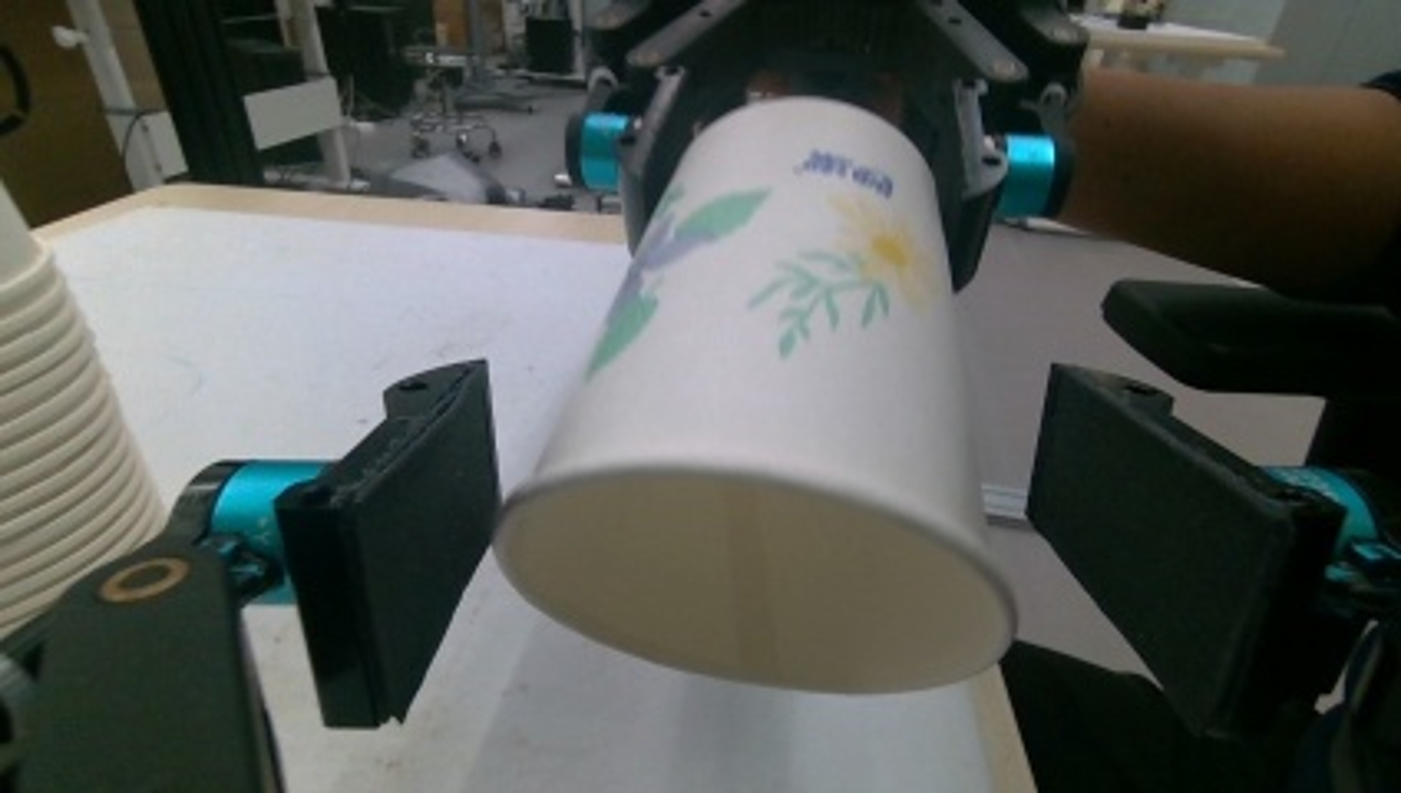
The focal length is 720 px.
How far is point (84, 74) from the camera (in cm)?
187.3
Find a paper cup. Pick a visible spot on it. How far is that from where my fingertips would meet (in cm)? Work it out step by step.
Where the fingertips would meet: pixel (761, 443), depth ≈ 11.4 cm
Paper cup: pixel (741, 527), depth ≈ 8.2 cm
Forward = object depth - fingertip depth = 8.2 - 11.4 = -3.2 cm
Right of the fingertips ≈ -0.5 cm
Down from the fingertips ≈ 0.7 cm
Distance = sqrt(forward^2 + right^2 + down^2) = sqrt((-3.2)^2 + (-0.5)^2 + 0.7^2) = 3.3 cm
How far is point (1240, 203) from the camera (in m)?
0.287
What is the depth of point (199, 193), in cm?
55.4
